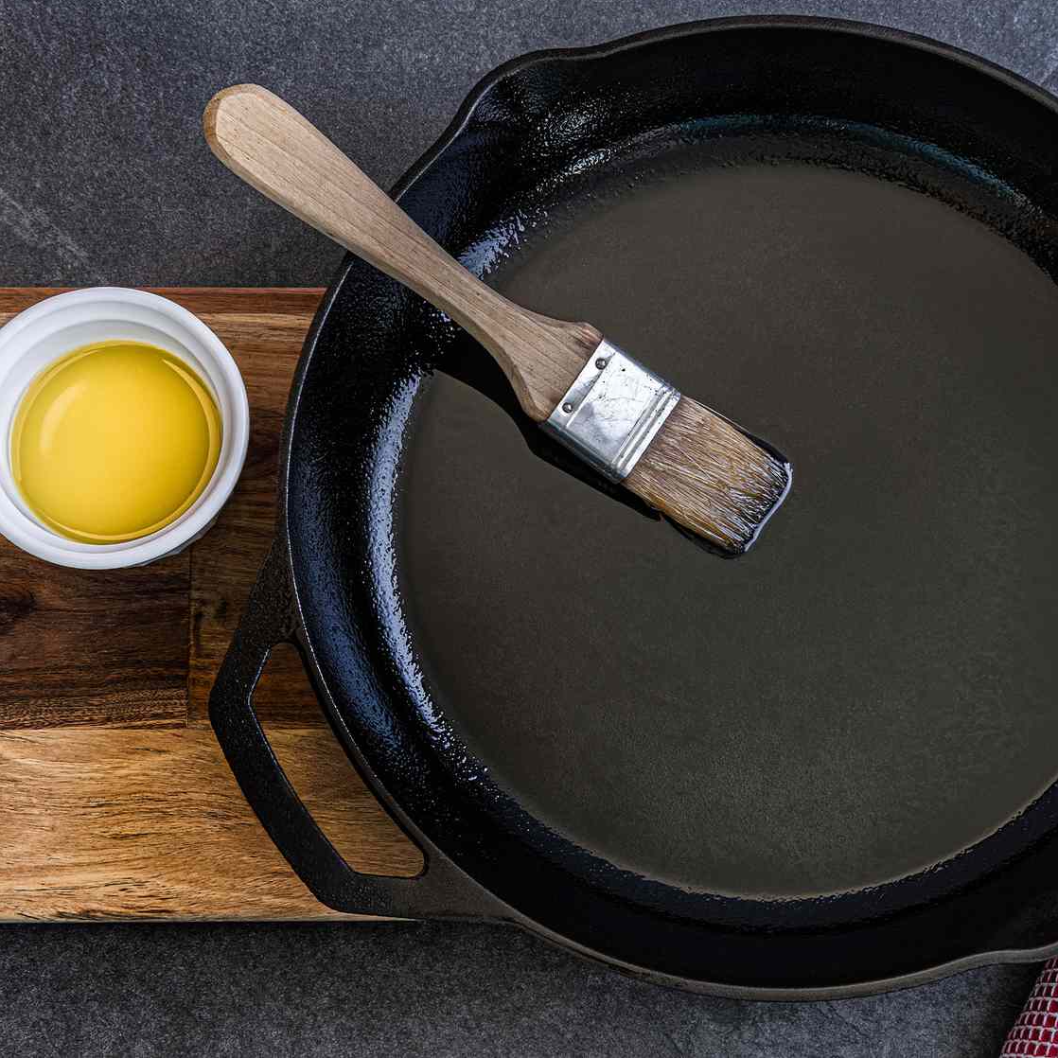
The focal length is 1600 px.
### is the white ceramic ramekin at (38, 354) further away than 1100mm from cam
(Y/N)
N

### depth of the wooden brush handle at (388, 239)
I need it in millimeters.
487

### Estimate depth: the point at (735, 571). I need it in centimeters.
53.2

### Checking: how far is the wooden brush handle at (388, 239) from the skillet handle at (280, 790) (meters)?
0.170

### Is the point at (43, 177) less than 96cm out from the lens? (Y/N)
Y

